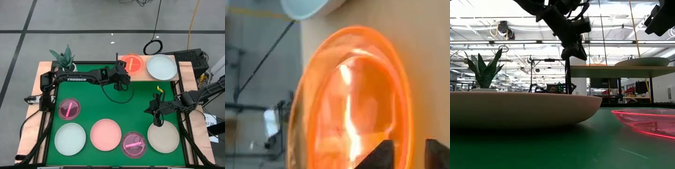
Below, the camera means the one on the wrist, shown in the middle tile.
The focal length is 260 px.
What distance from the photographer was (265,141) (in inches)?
112.11

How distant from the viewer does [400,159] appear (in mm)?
136

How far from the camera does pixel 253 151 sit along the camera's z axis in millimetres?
3097

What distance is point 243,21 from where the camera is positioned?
4735 millimetres

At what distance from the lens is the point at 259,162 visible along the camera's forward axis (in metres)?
2.858

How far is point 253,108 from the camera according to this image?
306.2 centimetres

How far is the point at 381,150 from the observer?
0.089 m

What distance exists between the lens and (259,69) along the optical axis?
381.0 cm

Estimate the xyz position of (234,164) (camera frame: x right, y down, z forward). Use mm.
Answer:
(-1195, 952, 3256)

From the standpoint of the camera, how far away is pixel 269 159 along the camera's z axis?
8.864 feet

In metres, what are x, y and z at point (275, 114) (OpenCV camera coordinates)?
(-0.609, 0.308, 2.791)
